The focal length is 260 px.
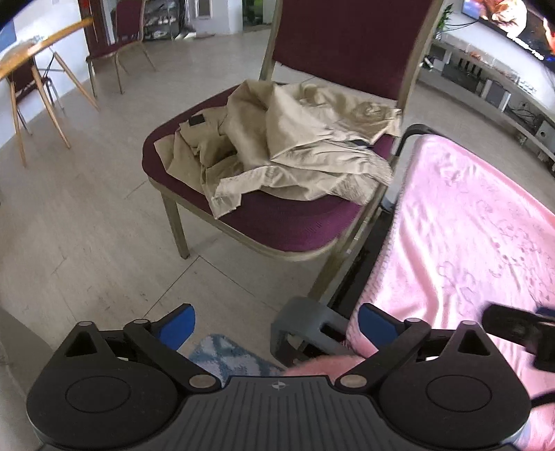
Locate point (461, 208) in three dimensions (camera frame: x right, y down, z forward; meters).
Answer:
(0.356, -0.069, 0.408)

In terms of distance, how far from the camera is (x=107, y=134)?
3.880 feet

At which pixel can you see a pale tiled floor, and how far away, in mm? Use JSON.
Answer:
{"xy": [87, 225], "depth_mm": 821}

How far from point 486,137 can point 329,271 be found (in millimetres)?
2025

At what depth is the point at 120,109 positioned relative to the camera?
1359 millimetres

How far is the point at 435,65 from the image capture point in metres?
1.529

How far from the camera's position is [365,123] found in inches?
15.72

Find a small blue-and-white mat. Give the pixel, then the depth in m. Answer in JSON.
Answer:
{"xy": [225, 357], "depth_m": 0.604}

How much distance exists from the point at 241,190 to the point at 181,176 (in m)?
0.127

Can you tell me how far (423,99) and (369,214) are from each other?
6.331ft

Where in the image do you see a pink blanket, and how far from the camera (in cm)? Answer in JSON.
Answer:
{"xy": [464, 236], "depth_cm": 37.3}

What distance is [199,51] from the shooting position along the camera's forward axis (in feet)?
6.869

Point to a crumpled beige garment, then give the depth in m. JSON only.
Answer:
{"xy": [284, 145], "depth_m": 0.265}

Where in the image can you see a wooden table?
[42, 44]

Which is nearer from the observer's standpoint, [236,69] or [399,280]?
[399,280]

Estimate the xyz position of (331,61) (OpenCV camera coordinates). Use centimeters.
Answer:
(11.7, -41.3, 46.4)

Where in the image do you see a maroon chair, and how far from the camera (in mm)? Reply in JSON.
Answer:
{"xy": [284, 229], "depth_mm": 311}

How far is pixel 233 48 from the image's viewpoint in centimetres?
209.9

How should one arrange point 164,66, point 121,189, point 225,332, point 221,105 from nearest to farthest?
point 221,105 → point 225,332 → point 121,189 → point 164,66

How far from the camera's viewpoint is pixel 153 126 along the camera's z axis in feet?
3.929

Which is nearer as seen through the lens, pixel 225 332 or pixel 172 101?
pixel 225 332

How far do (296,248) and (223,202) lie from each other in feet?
0.350

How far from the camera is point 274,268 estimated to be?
0.758 meters
